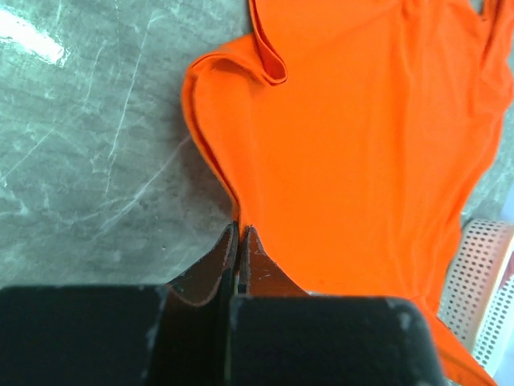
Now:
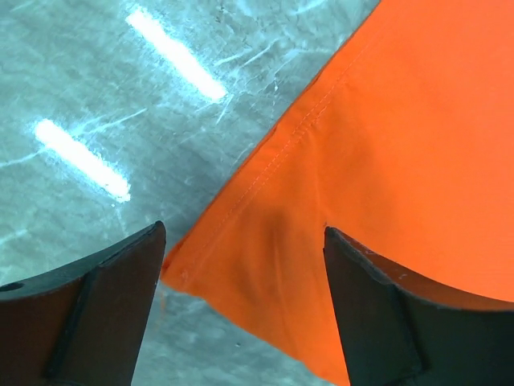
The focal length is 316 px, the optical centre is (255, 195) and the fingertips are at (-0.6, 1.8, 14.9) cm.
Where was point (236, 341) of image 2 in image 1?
[161, 245]
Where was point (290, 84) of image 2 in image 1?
out of view
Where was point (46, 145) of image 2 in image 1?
out of view
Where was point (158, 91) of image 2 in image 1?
out of view
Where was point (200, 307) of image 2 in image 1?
[112, 224]
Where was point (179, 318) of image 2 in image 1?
[95, 241]
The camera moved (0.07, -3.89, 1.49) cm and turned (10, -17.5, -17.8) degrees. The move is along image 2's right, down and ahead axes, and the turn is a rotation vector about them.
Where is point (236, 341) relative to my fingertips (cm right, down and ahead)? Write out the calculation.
Same point in image 1: (161, 245)
Lens distortion: small
Corrected for the turn = (161, 245) rotated by (-10, 17.5, 17.8) degrees = (238, 283)
Parallax in y = 283 - 341 = -58 px
Pixels from centre = 283 - 195 = 88 px
Depth = (focal length · move down - pixels from centre · move ahead) / parallax = (316 · (-3.89) - 88 · 1.49) / (-58) = (-1229.24 - 131.12) / (-58) = -1360.36 / (-58) = 23.5 cm
Right of the camera = (x - centre x) · depth / focal length = (236 - 255) · 23.5 / 316 = -1.4 cm
Down from the camera = (y - centre y) · depth / focal length = (341 - 195) · 23.5 / 316 = 10.9 cm
From the fingertips = (right, down, depth) - fingertips = (-1.4, 10.9, 23.5) - (-0.6, 1.8, 14.9) = (-0.8, 9.1, 8.6) cm
Would closing now pinch that exact spot? no
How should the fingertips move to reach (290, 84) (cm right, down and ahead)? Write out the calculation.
Same point in image 1: out of view, so can't triangulate
Depth ≈ 19.8 cm
Right of the camera = (x - centre x) · depth / focal length = (290 - 255) · 19.8 / 316 = 2.2 cm
Down from the camera = (y - centre y) · depth / focal length = (84 - 195) · 19.8 / 316 = -7.0 cm
From the fingertips = (right, down, depth) - fingertips = (2.2, -7.0, 19.8) - (-0.6, 1.8, 14.9) = (2.8, -8.8, 4.9) cm
Would closing now pinch that exact spot? no
